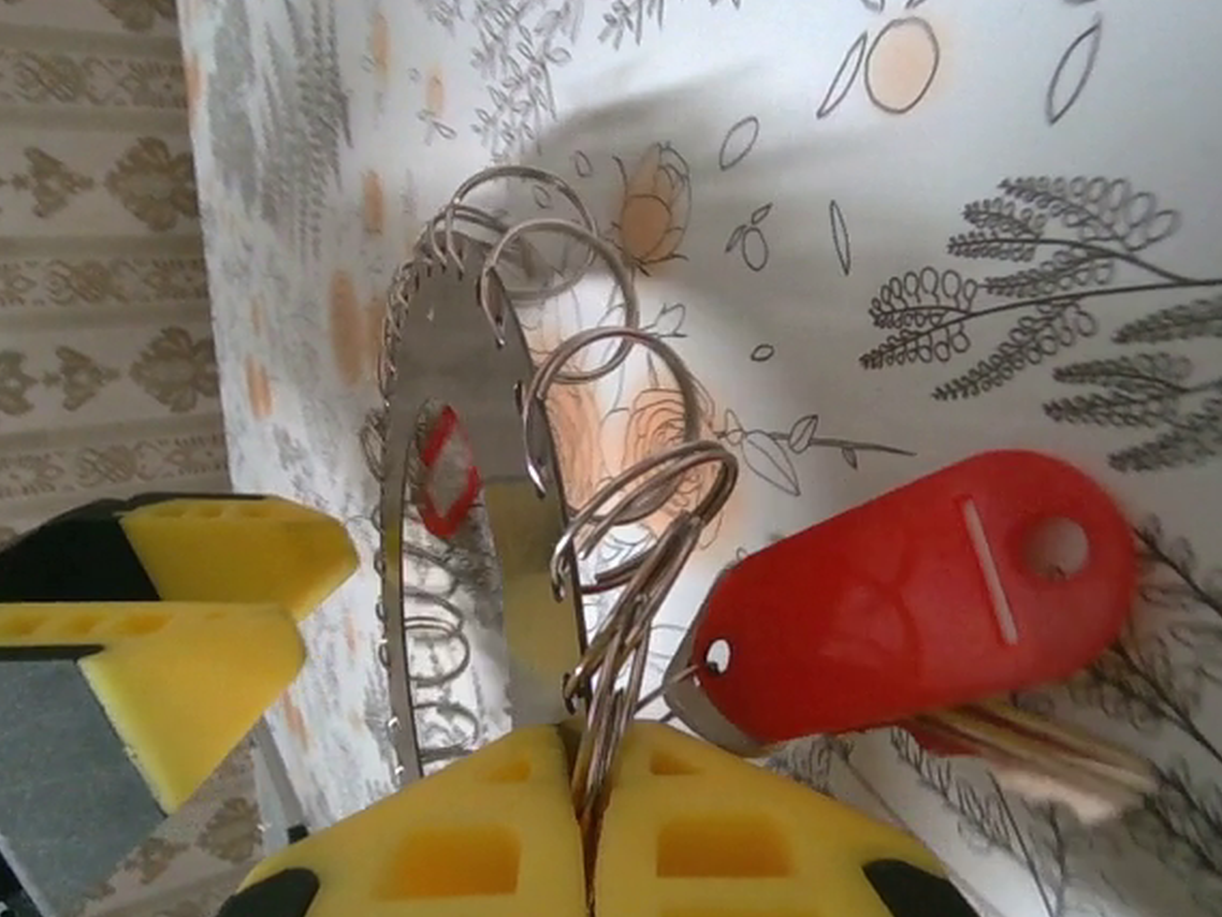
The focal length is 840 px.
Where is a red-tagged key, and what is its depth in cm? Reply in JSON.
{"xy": [980, 583], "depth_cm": 7.5}
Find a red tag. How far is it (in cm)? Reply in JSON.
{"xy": [449, 490], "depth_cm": 20.2}
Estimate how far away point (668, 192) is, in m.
0.123
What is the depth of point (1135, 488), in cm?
7.2
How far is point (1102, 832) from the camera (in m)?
0.079
